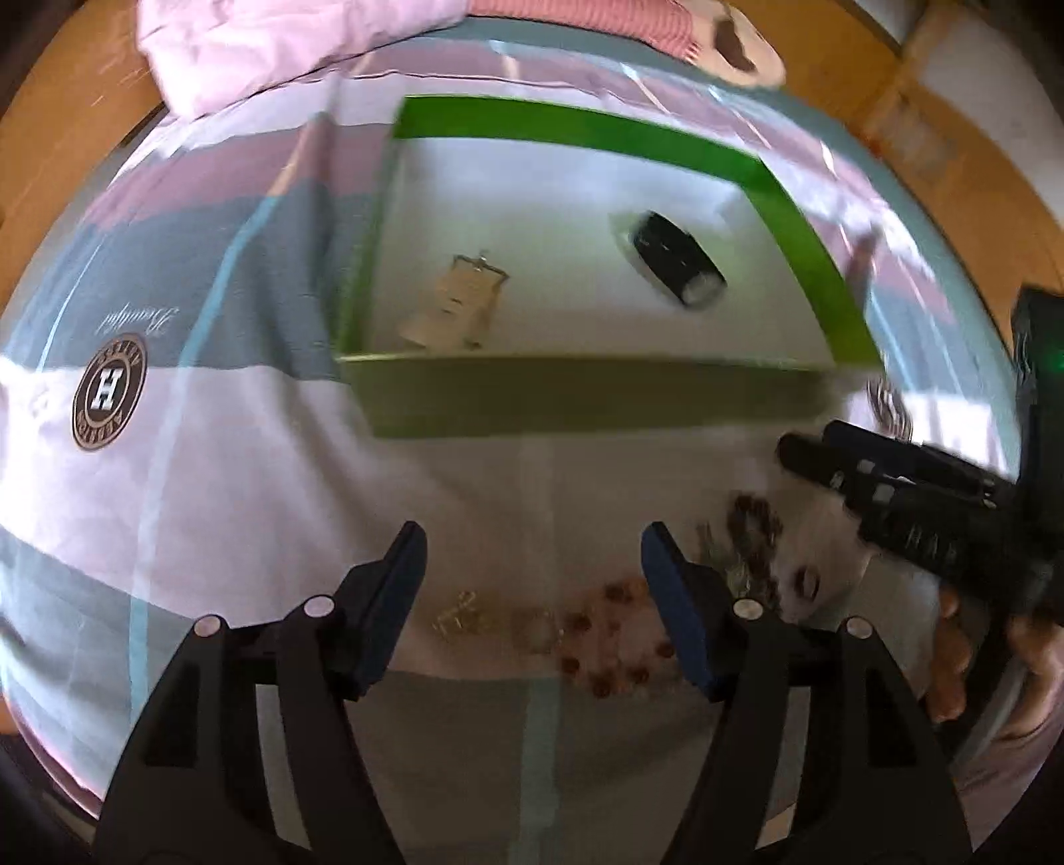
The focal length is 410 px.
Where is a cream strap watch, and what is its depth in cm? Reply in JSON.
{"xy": [459, 303], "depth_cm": 14.7}
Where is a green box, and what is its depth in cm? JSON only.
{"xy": [586, 126], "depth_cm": 22.5}
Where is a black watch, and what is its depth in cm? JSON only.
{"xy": [675, 260], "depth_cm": 22.6}
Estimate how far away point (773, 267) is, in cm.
25.7
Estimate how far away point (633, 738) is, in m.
0.144
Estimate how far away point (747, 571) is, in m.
0.187
